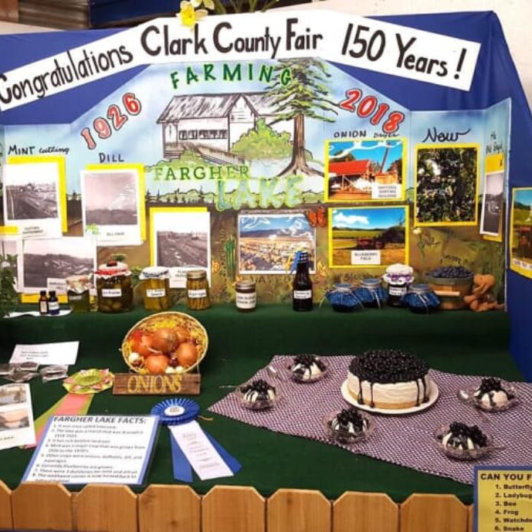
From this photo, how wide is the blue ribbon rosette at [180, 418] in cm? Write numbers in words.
Nine centimetres.
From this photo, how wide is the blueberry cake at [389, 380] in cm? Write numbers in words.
Twenty centimetres.
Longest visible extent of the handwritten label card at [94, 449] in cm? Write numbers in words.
Twenty-eight centimetres.
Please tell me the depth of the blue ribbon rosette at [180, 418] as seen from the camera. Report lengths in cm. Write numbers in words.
One hundred fifty-five centimetres.
